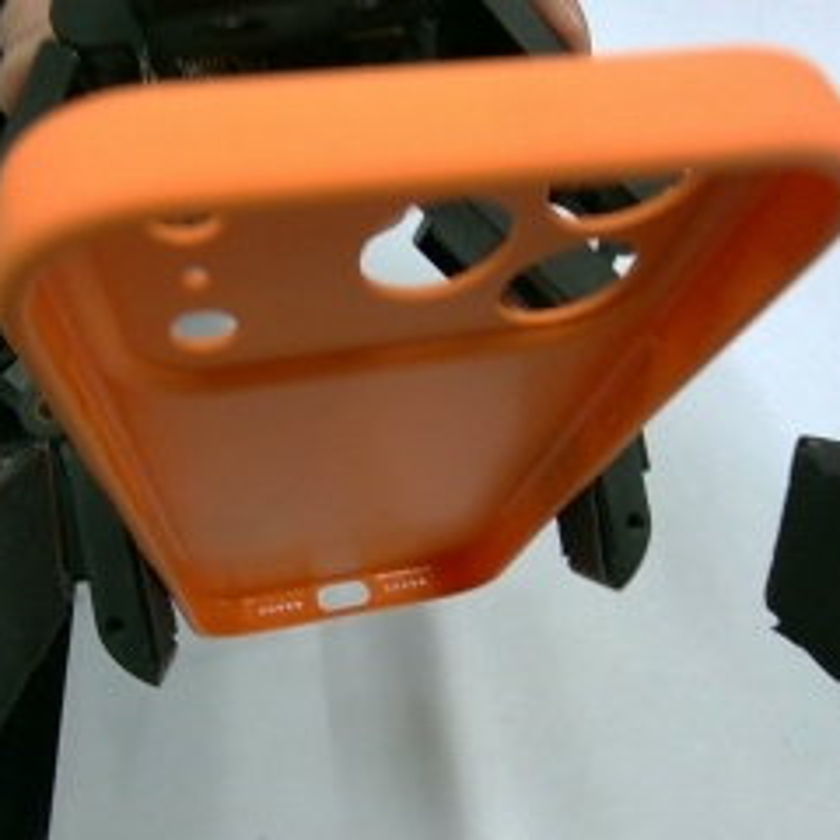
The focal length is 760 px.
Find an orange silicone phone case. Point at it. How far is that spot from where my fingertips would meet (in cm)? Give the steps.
Where the fingertips would meet: pixel (405, 463), depth ≈ 11.2 cm
Orange silicone phone case: pixel (337, 428), depth ≈ 10.4 cm
Ahead = object depth - fingertip depth = 10.4 - 11.2 = -0.8 cm
Right of the fingertips ≈ -1.0 cm
Down from the fingertips ≈ -0.5 cm
Distance = √(ahead² + right² + down²) = √((-0.8)² + (-1.0)² + (-0.5)²) = 1.4 cm
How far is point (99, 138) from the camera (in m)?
0.054
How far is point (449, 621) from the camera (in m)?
0.229
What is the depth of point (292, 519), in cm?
13.0
